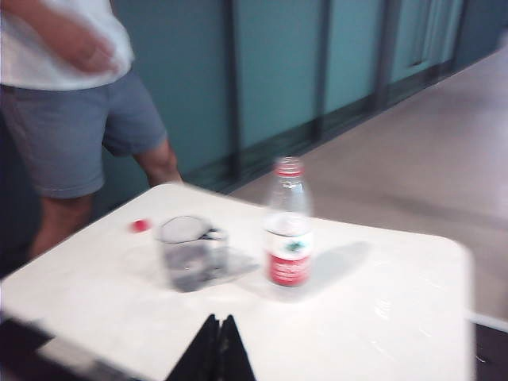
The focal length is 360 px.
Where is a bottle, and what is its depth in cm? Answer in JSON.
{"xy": [288, 242], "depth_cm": 50.2}
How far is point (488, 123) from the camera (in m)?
3.216
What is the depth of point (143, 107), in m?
0.993
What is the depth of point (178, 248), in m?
0.535
